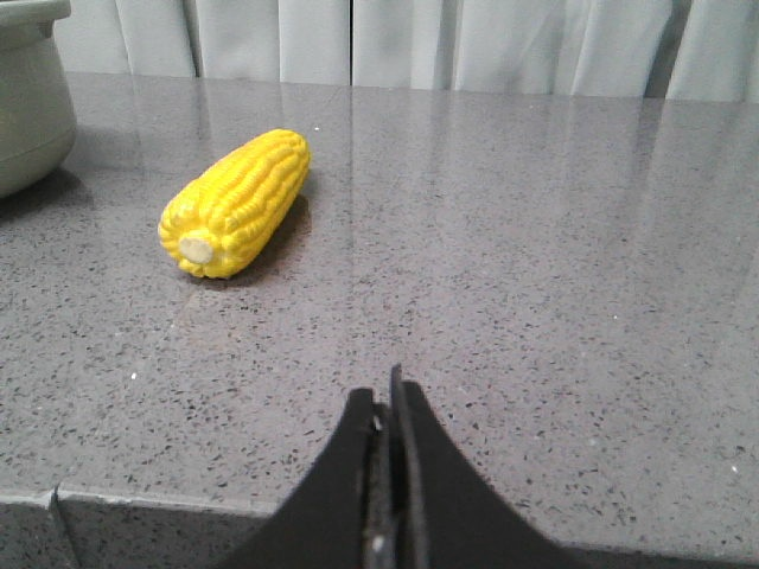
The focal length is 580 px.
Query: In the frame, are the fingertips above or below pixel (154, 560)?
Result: In the frame, the fingertips are above pixel (154, 560).
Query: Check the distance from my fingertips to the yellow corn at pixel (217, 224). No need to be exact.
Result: About 19 cm from the yellow corn at pixel (217, 224).
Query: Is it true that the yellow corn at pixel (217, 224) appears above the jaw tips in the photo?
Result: Yes.
